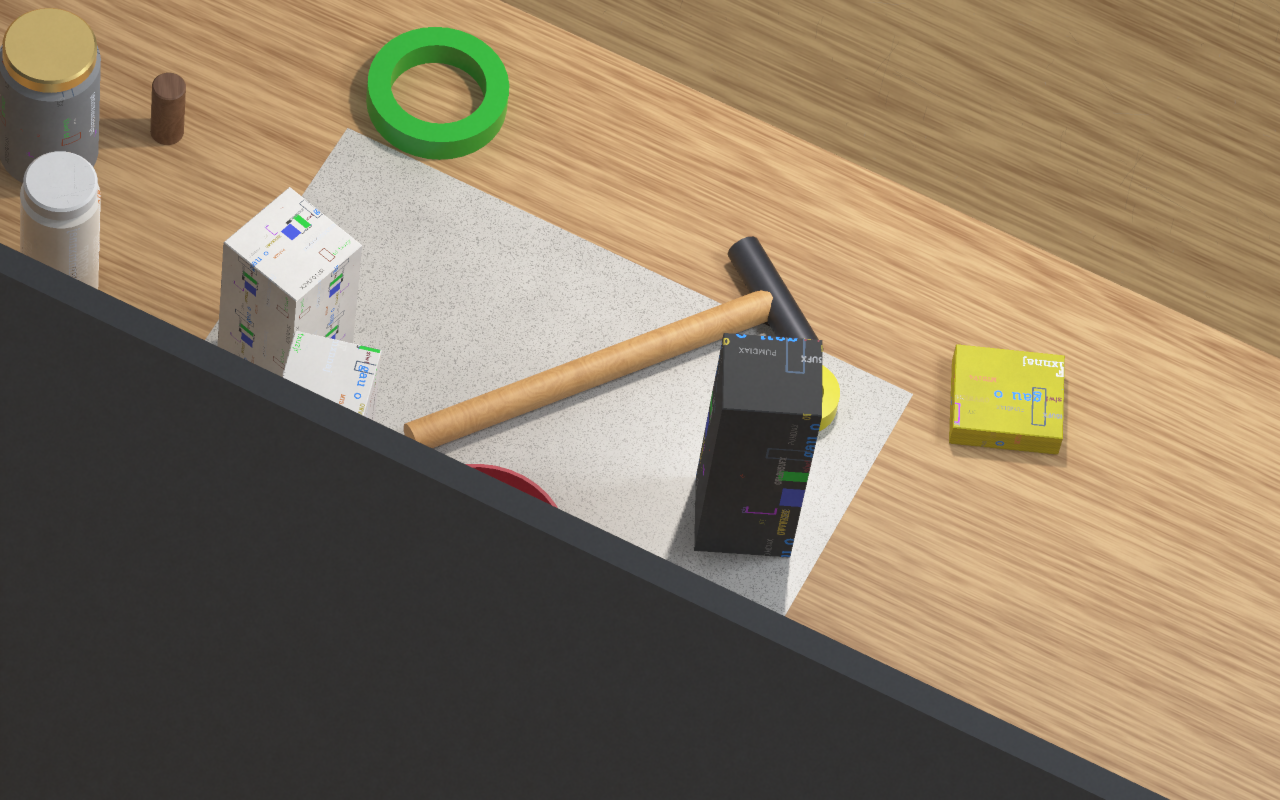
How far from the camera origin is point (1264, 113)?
5.374m

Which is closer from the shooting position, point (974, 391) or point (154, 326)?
point (154, 326)

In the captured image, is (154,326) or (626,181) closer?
(154,326)

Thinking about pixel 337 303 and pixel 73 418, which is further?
pixel 337 303

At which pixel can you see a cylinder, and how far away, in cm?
(168, 108), 442.3 cm

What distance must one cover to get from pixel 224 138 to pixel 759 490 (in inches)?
21.71

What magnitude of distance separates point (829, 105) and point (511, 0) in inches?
12.45

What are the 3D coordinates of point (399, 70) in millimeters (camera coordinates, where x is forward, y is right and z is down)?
(4515, -191, -261)

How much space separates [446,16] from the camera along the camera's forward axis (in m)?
4.559

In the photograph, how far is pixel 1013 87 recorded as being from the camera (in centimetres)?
536.3

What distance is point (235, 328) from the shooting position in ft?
14.058

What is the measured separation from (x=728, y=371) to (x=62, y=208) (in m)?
0.517

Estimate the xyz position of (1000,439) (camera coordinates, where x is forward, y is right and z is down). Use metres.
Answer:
(4.374, 0.277, 0.030)

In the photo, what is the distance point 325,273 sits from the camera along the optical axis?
4.201 metres

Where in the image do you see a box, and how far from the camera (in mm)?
[286, 282], 4193 mm

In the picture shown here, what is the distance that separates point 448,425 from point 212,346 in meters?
0.675

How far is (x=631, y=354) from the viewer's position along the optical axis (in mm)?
4371

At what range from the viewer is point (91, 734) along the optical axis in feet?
13.513

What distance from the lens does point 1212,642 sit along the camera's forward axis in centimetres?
431.0
